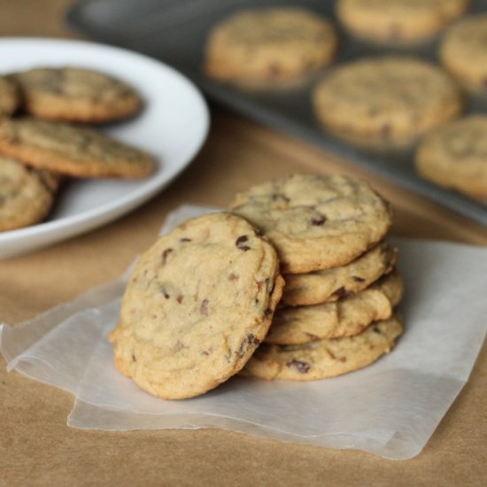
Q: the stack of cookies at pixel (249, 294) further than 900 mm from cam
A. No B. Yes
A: A
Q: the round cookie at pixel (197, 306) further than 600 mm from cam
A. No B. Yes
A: A
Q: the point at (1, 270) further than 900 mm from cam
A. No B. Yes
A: A
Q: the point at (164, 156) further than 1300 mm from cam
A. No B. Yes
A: A
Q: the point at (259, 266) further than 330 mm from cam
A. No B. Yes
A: B
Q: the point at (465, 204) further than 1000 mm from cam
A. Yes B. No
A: B
